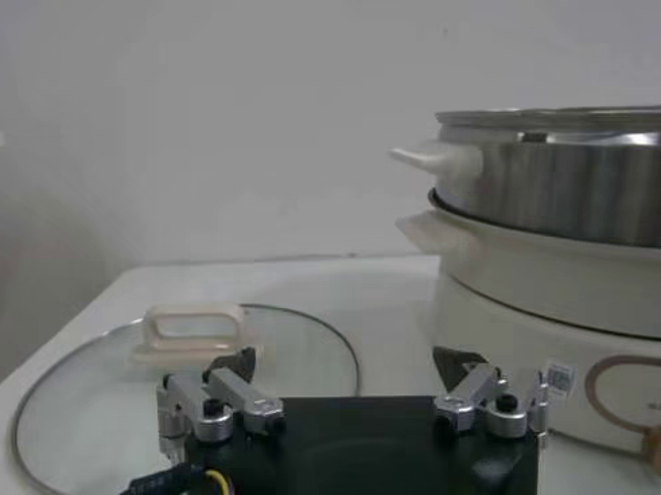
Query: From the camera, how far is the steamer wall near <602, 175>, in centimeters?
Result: 24 centimeters
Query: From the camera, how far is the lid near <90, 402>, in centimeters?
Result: 36 centimeters
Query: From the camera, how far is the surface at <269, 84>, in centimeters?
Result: 61 centimeters
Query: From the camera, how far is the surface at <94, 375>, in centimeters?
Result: 39 centimeters
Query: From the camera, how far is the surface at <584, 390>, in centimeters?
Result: 28 centimeters
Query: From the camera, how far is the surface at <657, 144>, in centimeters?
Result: 23 centimeters
